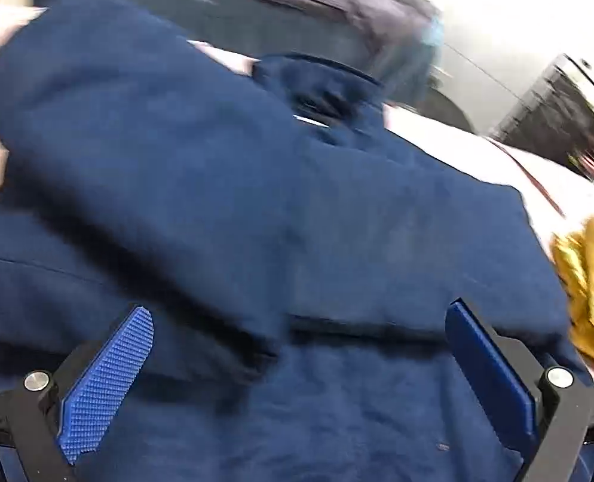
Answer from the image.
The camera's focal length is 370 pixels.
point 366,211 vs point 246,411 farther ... point 366,211
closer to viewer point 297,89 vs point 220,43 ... point 297,89
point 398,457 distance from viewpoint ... 204 millimetres
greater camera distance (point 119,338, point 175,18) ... point 175,18
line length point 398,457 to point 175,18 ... 1065 millimetres
